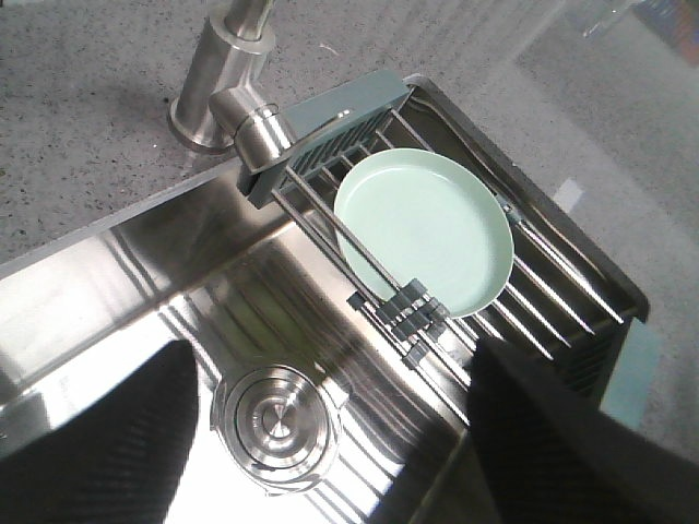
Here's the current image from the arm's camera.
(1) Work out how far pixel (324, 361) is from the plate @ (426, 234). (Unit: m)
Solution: 0.179
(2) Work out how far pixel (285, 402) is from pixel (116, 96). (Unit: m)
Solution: 0.330
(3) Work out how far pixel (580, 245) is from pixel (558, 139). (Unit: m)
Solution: 0.157
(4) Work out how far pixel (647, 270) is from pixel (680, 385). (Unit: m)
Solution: 0.135
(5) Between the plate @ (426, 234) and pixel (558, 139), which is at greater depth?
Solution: pixel (558, 139)
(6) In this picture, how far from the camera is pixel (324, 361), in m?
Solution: 0.589
